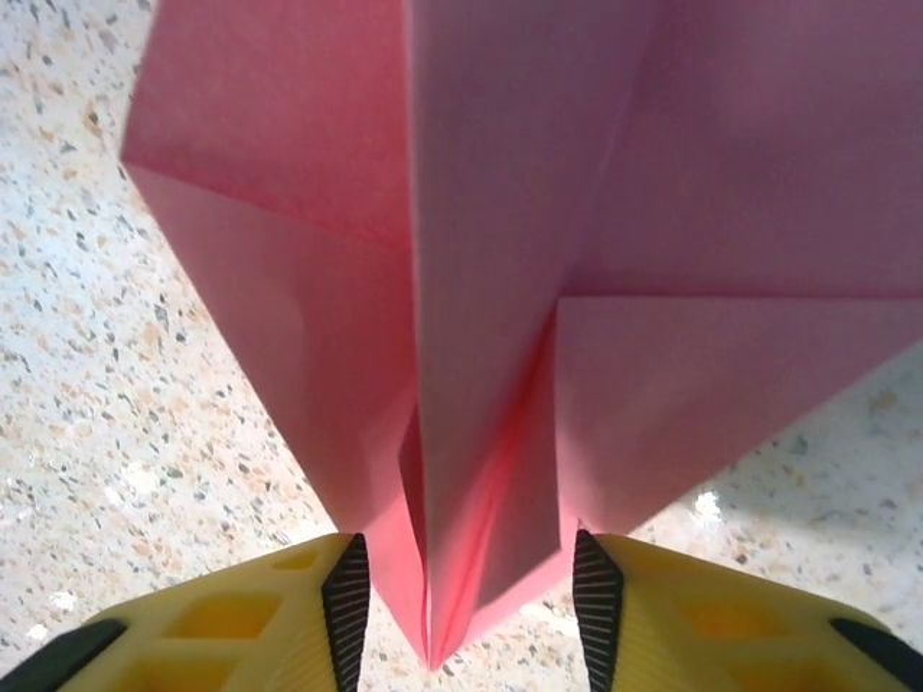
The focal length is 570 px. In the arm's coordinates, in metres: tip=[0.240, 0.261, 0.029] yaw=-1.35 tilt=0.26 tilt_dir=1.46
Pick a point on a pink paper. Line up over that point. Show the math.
Pink paper: at (382, 186)
Where the gripper would land: (492, 501)
Offset right in the image ≈ -0.017 m
Offset up in the image ≈ 0.058 m
Image right, in the arm's axes = (cos(yaw), sin(yaw)) = (cos(-1.35), sin(-1.35)) = (0.219, -0.976)
Image up, in the arm's axes = (-sin(yaw), cos(yaw)) = (0.976, 0.219)
Move = offset right × image right + offset up × image up = -0.017 × (0.219, -0.976) + 0.058 × (0.976, 0.219) = (0.053, 0.029) m
Target = tip + move = (0.240, 0.261) + (0.053, 0.029) = (0.293, 0.290) m
Length of the move = √(0.053² + 0.029²) = 0.060 m
Already lined up (within 0.02 m)? 0.060 ≥ 0.02, so no
